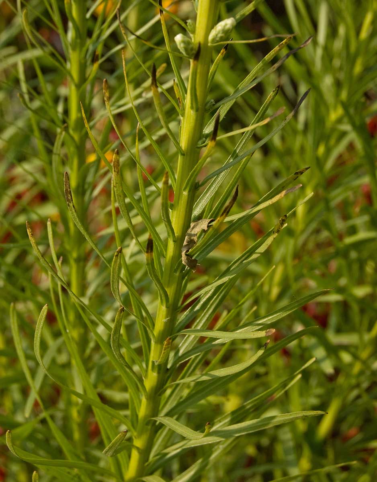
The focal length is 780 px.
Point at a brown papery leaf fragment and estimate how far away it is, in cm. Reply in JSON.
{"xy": [193, 241], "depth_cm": 30.2}
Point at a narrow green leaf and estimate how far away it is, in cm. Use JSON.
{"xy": [146, 130], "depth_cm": 29.6}
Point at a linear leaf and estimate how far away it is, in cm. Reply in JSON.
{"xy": [224, 370], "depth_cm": 31.9}
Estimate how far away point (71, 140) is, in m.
0.42
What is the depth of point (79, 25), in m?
0.41
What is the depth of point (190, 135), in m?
0.30
